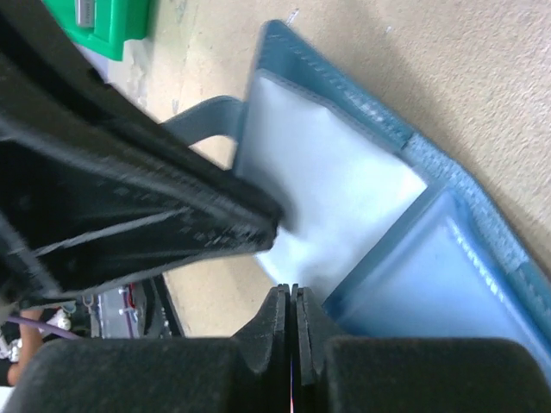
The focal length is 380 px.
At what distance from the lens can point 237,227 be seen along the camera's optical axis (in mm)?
134

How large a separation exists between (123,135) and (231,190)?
0.129 ft

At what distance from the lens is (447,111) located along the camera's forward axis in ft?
0.323

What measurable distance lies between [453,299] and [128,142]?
0.109 metres

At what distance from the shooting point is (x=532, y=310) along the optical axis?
79mm

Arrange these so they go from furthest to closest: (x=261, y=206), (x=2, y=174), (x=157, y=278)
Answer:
(x=157, y=278) > (x=261, y=206) > (x=2, y=174)

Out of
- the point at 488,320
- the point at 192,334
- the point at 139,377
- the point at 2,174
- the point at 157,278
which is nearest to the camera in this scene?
the point at 139,377

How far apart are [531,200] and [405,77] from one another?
0.050 metres

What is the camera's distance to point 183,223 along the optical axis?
0.134 meters

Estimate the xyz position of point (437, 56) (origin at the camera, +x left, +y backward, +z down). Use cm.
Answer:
(-4.4, -9.9, -4.1)

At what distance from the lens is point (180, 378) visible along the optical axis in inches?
1.29

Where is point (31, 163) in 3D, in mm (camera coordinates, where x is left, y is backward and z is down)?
(73, -116, -13)

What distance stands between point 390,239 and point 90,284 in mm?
107

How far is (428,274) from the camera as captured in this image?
0.332 feet

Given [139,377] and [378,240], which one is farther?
[378,240]

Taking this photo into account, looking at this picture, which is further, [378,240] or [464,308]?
[378,240]

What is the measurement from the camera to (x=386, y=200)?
0.111 metres

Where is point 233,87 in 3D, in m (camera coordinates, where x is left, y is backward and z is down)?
(0.023, -0.210, -0.066)

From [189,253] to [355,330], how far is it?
0.067 metres

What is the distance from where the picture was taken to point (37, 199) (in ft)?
0.402

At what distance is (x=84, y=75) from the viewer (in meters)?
0.124

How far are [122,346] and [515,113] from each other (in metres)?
0.091

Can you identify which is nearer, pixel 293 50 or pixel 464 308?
pixel 464 308
